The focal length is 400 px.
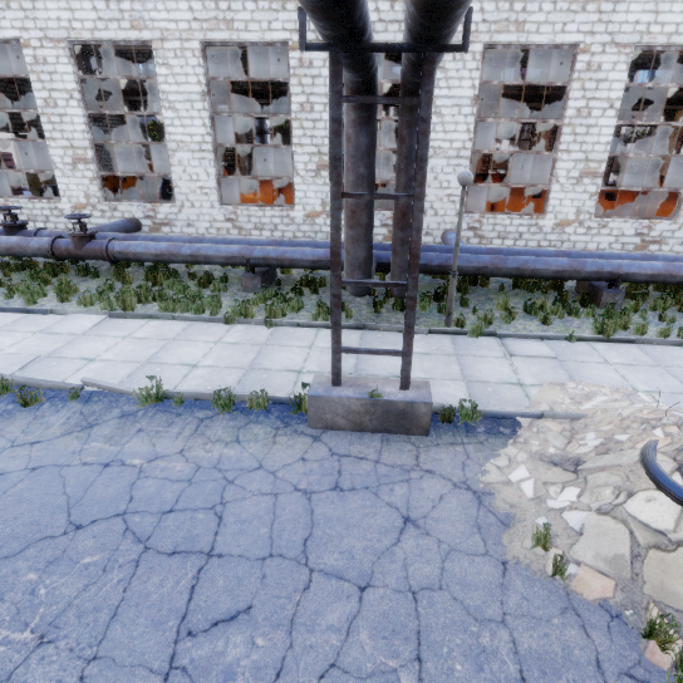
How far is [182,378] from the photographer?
7331 mm

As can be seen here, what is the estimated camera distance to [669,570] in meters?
3.74

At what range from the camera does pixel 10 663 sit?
3.45 meters

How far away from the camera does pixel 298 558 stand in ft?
13.7

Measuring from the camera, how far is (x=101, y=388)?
22.9 feet

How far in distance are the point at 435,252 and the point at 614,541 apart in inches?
313

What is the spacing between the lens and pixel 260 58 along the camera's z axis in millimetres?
28201

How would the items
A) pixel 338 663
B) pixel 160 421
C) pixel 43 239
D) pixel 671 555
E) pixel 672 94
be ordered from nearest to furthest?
pixel 338 663 < pixel 671 555 < pixel 160 421 < pixel 43 239 < pixel 672 94

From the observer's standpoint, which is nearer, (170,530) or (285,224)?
(170,530)

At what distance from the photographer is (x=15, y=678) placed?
11.0ft

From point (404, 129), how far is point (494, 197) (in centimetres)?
1118

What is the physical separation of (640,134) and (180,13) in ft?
271

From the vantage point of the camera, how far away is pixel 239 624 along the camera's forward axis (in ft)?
12.0

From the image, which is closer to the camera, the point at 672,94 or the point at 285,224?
the point at 285,224

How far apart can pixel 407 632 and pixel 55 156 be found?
722 inches

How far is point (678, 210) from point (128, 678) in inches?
711

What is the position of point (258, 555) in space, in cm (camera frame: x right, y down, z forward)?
(-83, 215, 423)

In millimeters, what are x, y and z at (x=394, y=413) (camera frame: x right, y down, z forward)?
(773, 1009, 5718)

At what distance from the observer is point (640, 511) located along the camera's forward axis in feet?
13.3

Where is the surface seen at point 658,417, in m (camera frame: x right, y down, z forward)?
(4.09, 0.97, 5.00)

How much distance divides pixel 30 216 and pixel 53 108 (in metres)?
4.26

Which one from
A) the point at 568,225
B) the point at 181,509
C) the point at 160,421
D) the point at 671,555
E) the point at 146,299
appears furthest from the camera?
the point at 568,225
